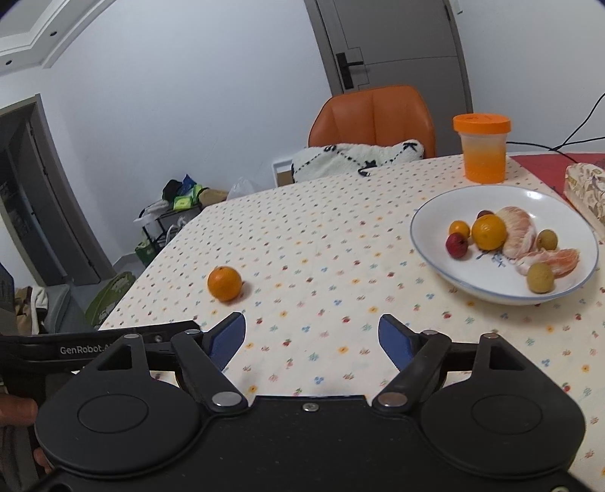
measured depth of pixel (193, 198):
181 cm.
pixel (511, 184) camera depth:
37 cm.
depth to pixel (200, 90):
155 cm.
pixel (183, 264) z distance from camera:
43 cm.
pixel (177, 269) or pixel (223, 344) farther away:
Pixel (177, 269).
range pixel (183, 264) to pixel (511, 184):
56 cm.
distance from camera to pixel (280, 143):
173 cm.
